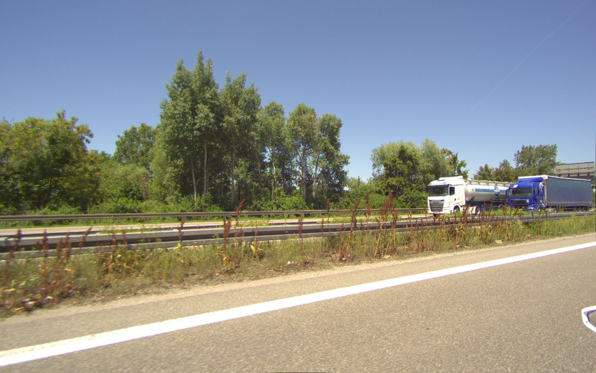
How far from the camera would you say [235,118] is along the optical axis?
28420 millimetres

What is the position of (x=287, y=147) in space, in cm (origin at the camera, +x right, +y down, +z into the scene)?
(-155, -485, 3763)

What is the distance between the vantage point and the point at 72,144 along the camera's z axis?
24.4m

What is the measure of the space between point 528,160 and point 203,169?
73.3 metres

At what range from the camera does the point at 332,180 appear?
39.8m

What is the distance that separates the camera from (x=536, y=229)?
1284 cm

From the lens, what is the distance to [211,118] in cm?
2610

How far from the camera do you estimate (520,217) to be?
494 inches

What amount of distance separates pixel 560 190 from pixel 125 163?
6551 cm

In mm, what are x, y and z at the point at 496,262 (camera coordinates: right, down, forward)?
(4375, 1588, 6820)

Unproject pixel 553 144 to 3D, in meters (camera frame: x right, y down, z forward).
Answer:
(53.01, -8.97, 64.01)

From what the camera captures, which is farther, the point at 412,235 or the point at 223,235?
the point at 412,235

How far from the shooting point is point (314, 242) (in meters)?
7.34

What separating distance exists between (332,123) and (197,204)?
16.9 m

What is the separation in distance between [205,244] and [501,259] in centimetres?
669

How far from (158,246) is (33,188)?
24.6 metres

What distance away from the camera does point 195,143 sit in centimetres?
3008

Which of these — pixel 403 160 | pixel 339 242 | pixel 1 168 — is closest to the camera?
pixel 339 242

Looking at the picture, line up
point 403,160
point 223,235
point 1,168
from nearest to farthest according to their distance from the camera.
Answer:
1. point 223,235
2. point 1,168
3. point 403,160

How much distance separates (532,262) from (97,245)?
886cm

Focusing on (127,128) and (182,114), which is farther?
(127,128)

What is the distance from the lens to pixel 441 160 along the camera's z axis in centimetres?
4576

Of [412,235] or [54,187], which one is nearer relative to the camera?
[412,235]
